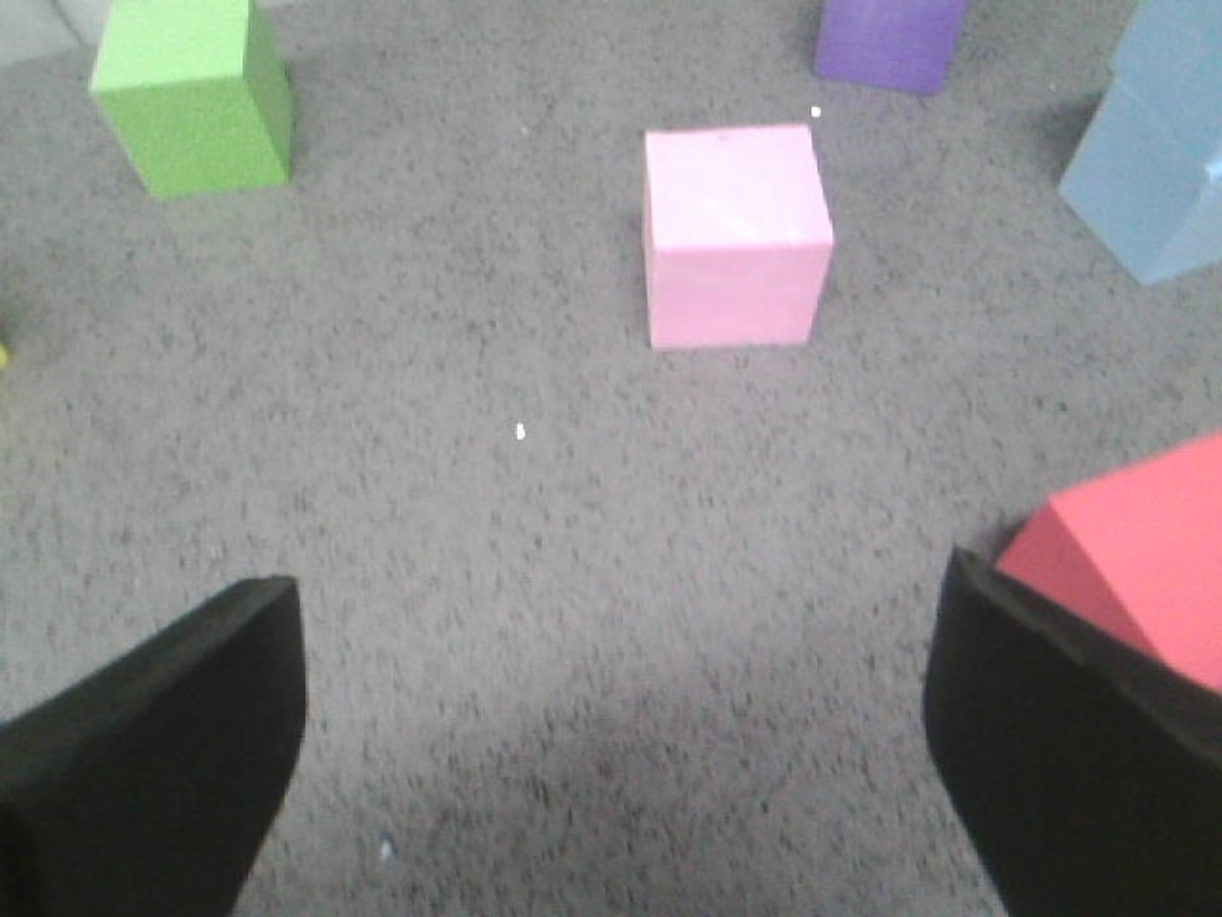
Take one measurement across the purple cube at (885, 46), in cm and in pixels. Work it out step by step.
Actual size: about 6.0 cm
Edges: (818, 46), (953, 46)
Size in pixels = 953 - 818 = 135 px
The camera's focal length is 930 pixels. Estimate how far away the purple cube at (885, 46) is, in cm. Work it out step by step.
Depth = focal length * actual size / size in pixels = 930 * 6.0 / 135 = 41.3 cm
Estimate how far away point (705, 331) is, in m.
0.362
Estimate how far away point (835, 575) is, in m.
0.318
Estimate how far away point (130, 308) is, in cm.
39.0
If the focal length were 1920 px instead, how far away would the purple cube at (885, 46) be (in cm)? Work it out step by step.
Depth = focal length * actual size / size in pixels = 1920 * 6.0 / 135 = 85.3 cm
